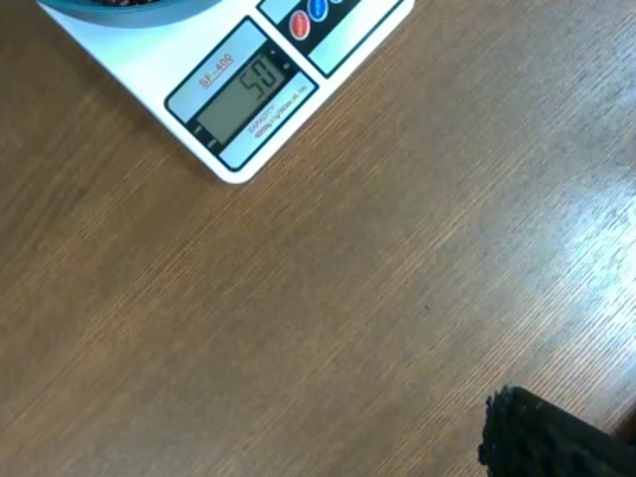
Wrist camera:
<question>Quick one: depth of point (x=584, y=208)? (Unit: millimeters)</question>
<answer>Approximately 341 millimeters</answer>
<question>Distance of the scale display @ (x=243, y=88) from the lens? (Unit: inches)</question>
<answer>Approximately 11.6 inches</answer>
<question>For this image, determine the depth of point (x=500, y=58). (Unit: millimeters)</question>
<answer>Approximately 335 millimeters</answer>
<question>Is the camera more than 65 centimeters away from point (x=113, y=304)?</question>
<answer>No</answer>
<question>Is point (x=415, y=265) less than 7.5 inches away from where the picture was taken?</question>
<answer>No</answer>
